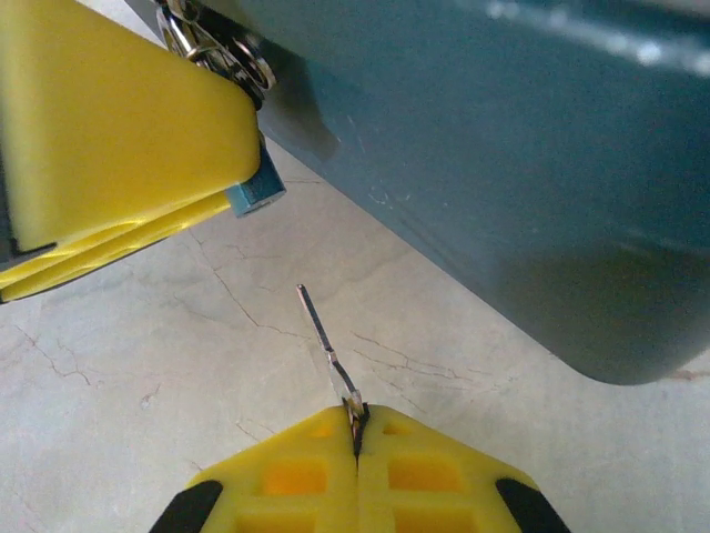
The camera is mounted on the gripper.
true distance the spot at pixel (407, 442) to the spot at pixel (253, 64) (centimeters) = 7
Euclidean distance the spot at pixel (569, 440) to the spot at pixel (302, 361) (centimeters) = 7
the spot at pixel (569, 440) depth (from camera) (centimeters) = 9
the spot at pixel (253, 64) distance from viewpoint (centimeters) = 8
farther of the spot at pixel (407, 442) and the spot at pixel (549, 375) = spot at pixel (549, 375)
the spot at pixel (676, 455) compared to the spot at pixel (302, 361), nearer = spot at pixel (676, 455)
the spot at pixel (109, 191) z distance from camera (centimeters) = 6
